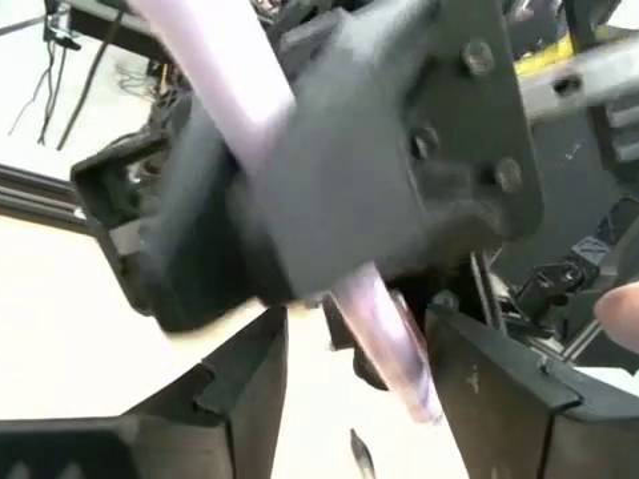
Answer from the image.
Operator: How much more depth does the spot at pixel column 19, row 176 have than the spot at pixel column 161, row 151 in m? Answer in a sentence.
Robot: Compared with the spot at pixel column 161, row 151, the spot at pixel column 19, row 176 is farther from the lens by 0.318 metres.
Operator: What distance separates the spot at pixel column 442, row 323 from the spot at pixel column 502, row 453 in m? Answer in a sentence.
Robot: Taking depth into account, the spot at pixel column 442, row 323 and the spot at pixel column 502, row 453 are 0.028 metres apart.
Operator: How much distance separates the camera from the spot at pixel column 349, row 411 in m? Answer in a sentence.
Robot: The spot at pixel column 349, row 411 sits 0.405 metres from the camera.
Operator: How much distance lies between the spot at pixel column 539, row 77 and the spot at pixel column 349, row 411, point to point in m? Answer in a sentence.
Robot: The actual distance between the spot at pixel column 539, row 77 and the spot at pixel column 349, row 411 is close to 0.366 metres.
Operator: From this vantage point, how far off is the spot at pixel column 502, row 453 in m? Answer in a sentence.
Robot: From the look of it, the spot at pixel column 502, row 453 is 0.070 metres from the camera.
Operator: What's the spatial distance between the spot at pixel column 526, row 308 and the spot at pixel column 161, row 151 in m? Answer in a sentence.
Robot: The actual distance between the spot at pixel column 526, row 308 and the spot at pixel column 161, row 151 is close to 0.685 metres.
Operator: The spot at pixel column 526, row 308 or the spot at pixel column 442, row 323, farther from camera? Answer in a sentence.
Robot: Between the spot at pixel column 442, row 323 and the spot at pixel column 526, row 308, the one that lies farther from the camera is the spot at pixel column 526, row 308.
Operator: Let me know the depth of the spot at pixel column 539, row 77. Report lengths in m. Answer in a sentence.
Robot: The photo places the spot at pixel column 539, row 77 at a depth of 0.100 metres.
